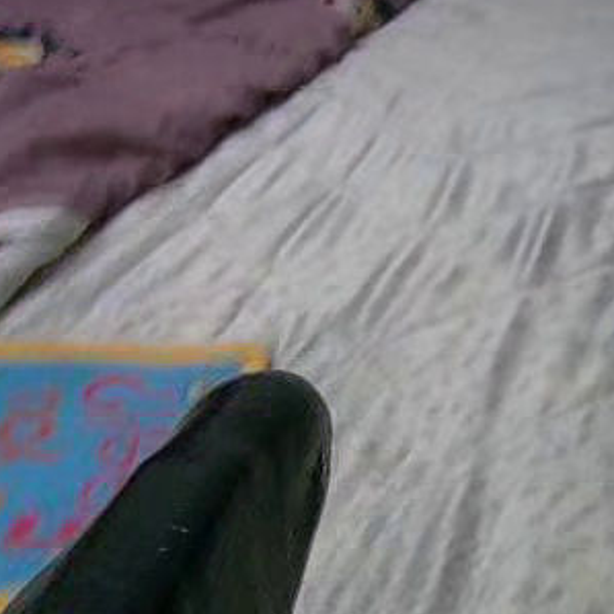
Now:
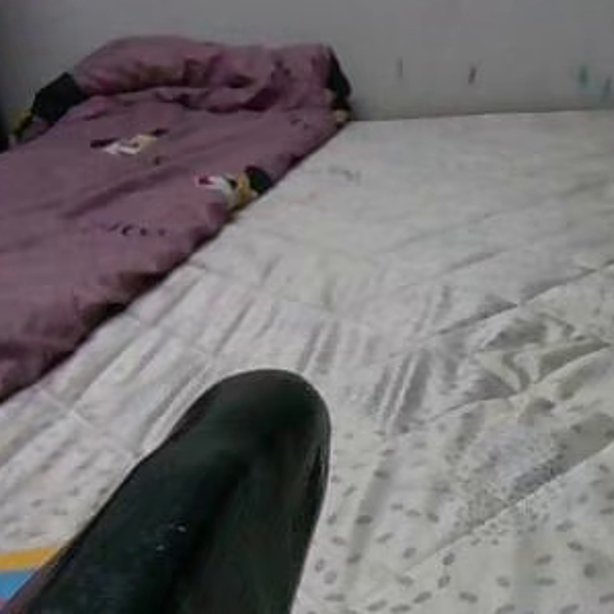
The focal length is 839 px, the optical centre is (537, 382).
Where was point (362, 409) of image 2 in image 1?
[496, 255]
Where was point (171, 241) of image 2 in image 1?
[295, 60]
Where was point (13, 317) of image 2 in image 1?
[143, 116]
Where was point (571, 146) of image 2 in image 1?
out of view
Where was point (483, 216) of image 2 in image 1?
out of view
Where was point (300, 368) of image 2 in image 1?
[431, 207]
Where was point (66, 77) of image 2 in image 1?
out of view
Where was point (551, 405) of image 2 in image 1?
out of view
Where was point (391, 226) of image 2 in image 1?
[520, 74]
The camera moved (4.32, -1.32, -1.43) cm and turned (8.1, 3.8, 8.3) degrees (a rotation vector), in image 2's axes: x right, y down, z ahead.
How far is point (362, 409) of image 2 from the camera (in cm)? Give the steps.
In image 1: (496, 255)
Lens distortion: small
Without the rotation = (496, 255) rotated by (-8.1, -3.8, -8.3) degrees = (431, 385)
Parallax in x = 431 − 362 = 69 px
Pixels from centre = 431 − 537 = -106 px
Depth = (focal length × move right − pixels from centre × move ahead) / parallax = (839 × 4.32 − (-106) × (-1.43)) / 69 = (3624.48 − 151.58) / 69 = 3472.9 / 69 = 50.3 cm
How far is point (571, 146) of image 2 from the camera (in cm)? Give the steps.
In image 1: out of view, so can't triangulate
Estimated depth ≈ 113.6 cm
